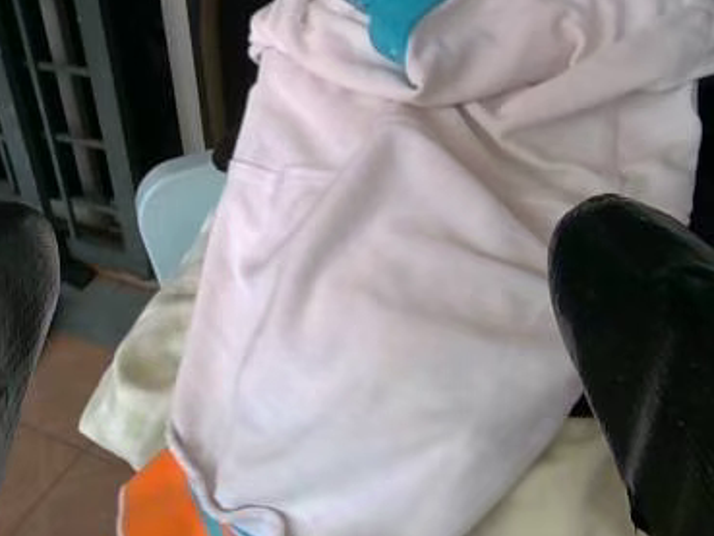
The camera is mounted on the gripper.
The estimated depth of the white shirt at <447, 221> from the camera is 10.6 inches.
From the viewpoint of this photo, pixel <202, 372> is 12.9 inches away.
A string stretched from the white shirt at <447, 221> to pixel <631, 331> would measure 7.2 inches.
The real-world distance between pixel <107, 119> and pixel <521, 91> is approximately 38.1 inches.
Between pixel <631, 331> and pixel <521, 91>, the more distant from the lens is pixel <521, 91>.
